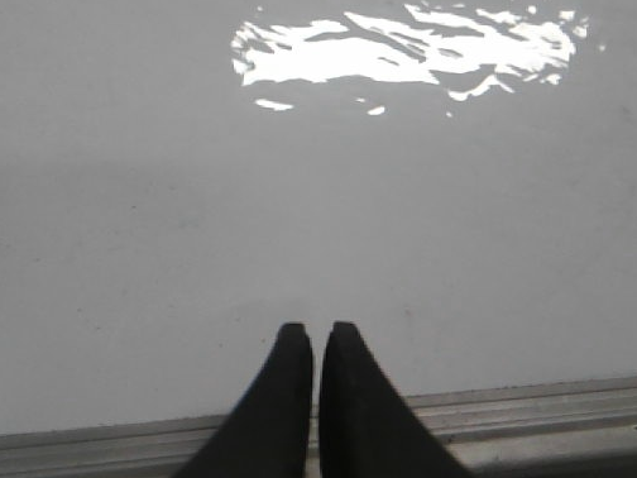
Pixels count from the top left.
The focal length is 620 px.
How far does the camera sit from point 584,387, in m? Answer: I'd say 0.172 metres.
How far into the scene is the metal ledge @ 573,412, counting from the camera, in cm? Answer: 16.5 centimetres or so.
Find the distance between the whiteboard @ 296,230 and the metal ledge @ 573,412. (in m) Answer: 0.087 metres or so.
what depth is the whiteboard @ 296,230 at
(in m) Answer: About 0.180 metres.
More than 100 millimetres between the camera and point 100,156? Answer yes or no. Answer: Yes.
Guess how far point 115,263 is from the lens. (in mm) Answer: That's 171 millimetres.
